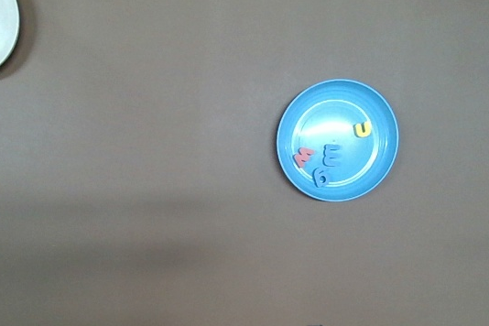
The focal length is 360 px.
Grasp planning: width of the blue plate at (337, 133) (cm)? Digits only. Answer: 20
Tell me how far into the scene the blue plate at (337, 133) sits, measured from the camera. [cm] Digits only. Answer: 59
